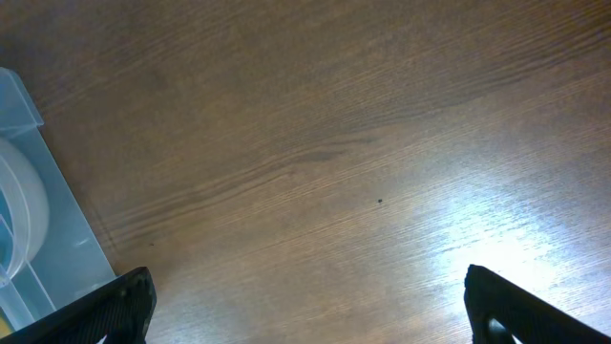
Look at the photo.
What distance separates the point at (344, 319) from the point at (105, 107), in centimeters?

38.1cm

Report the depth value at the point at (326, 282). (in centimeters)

37.6cm

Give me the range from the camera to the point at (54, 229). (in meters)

0.385m

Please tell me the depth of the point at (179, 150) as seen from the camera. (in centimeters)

35.7cm

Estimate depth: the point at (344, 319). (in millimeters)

384mm

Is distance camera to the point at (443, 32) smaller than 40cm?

Yes

